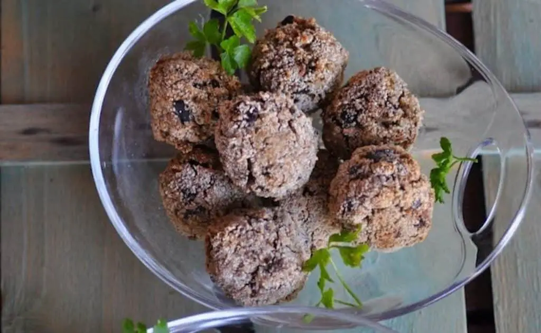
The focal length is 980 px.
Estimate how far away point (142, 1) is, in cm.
45.9
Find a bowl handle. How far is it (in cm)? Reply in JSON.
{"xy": [463, 184], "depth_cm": 44.0}
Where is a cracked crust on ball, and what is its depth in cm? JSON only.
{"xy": [383, 197], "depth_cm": 37.2}
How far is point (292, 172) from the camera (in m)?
0.372
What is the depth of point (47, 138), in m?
0.438
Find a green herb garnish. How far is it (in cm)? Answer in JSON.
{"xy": [324, 261], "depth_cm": 37.9}
